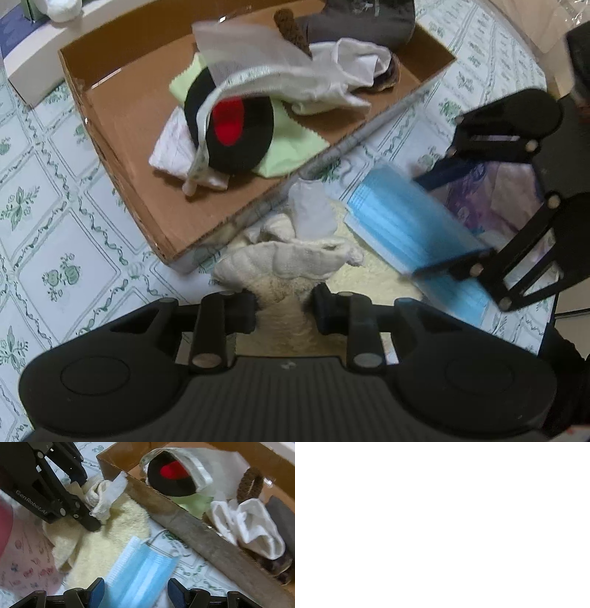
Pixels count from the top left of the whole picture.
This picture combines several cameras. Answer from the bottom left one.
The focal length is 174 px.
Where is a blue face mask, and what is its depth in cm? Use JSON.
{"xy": [136, 577], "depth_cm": 18.9}
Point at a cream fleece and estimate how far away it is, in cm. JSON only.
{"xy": [99, 542], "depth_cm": 19.6}
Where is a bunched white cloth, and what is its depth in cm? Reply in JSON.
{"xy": [101, 495], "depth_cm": 16.8}
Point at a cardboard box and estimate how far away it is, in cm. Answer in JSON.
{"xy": [185, 518], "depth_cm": 15.9}
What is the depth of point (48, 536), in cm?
16.7
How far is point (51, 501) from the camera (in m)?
0.127
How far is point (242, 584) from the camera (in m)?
0.161
